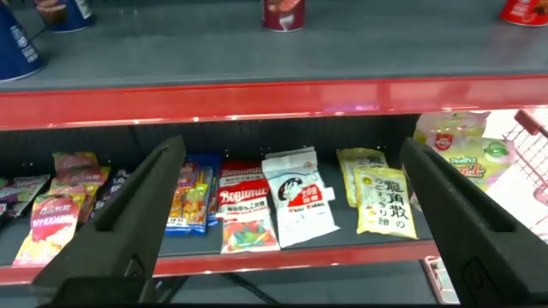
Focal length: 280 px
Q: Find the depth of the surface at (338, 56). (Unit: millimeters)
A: 353 mm.
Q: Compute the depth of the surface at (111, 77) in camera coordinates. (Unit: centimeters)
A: 32.5 cm.
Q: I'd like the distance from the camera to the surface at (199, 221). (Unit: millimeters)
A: 629 mm.
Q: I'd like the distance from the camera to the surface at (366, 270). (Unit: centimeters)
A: 97.5 cm.
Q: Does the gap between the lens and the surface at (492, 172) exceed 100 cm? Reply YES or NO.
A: NO.
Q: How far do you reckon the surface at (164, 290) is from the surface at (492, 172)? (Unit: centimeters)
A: 95.8 cm.
